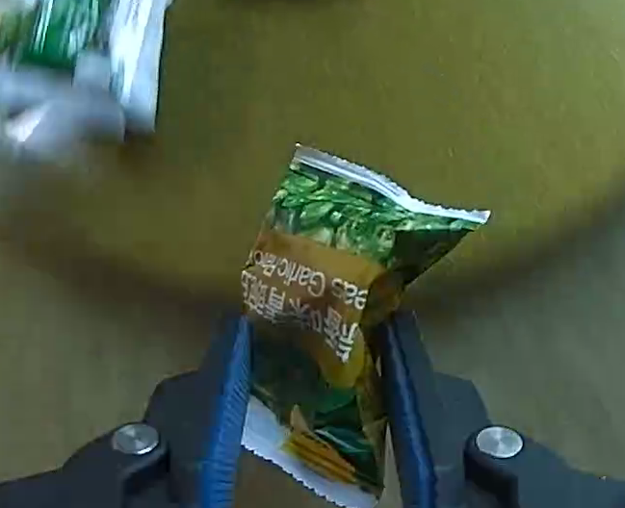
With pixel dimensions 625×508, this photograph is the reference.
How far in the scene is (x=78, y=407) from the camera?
0.636 ft

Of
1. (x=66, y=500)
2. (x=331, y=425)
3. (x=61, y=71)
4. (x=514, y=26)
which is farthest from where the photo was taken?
(x=61, y=71)

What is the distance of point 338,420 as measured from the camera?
0.099 meters

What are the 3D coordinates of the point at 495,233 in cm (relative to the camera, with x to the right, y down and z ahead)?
(4.5, -0.5, 14.3)

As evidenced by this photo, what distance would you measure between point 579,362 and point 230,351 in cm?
9.3

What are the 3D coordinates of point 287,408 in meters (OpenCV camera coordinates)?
(-0.004, 0.027, 0.103)

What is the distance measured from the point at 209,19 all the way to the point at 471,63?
98 millimetres

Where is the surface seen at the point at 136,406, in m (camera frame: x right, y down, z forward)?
(-0.058, 0.051, 0.186)

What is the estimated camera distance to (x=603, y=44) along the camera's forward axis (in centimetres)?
14.4

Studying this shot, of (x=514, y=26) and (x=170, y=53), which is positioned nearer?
(x=514, y=26)

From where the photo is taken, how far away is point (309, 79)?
176 millimetres

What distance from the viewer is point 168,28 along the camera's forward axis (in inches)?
8.12

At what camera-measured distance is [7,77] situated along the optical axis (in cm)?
17.8

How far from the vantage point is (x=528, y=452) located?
2.97 inches

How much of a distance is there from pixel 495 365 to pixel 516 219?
0.039 m

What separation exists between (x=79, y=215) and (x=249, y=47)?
0.272 feet

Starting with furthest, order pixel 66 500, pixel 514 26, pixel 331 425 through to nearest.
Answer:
pixel 514 26
pixel 331 425
pixel 66 500

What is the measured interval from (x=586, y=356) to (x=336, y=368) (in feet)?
0.260

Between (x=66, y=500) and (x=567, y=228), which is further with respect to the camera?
(x=567, y=228)

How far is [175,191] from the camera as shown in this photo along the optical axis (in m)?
0.182

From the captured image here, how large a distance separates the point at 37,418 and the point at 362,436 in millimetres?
154

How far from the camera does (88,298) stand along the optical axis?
8.08 inches

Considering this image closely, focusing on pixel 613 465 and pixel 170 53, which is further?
pixel 170 53
